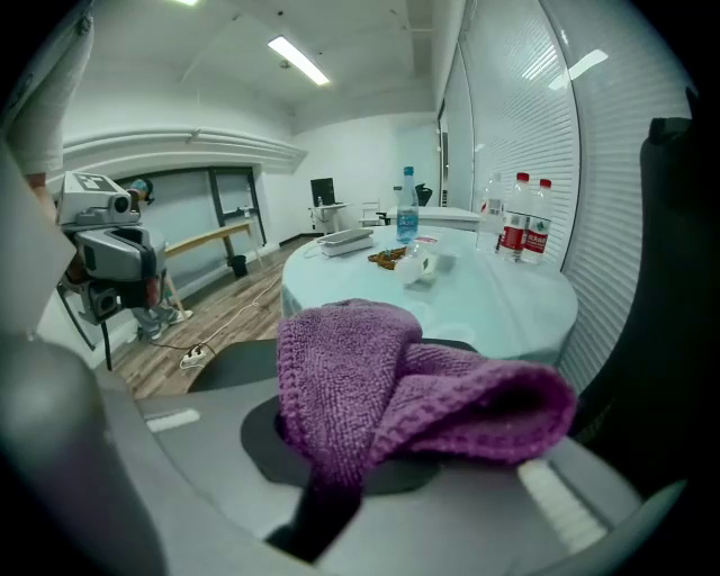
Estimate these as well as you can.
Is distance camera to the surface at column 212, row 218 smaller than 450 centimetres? Yep
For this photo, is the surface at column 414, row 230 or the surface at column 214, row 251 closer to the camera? The surface at column 414, row 230
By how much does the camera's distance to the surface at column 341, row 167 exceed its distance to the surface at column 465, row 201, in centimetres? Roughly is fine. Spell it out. One hundred ninety-seven centimetres
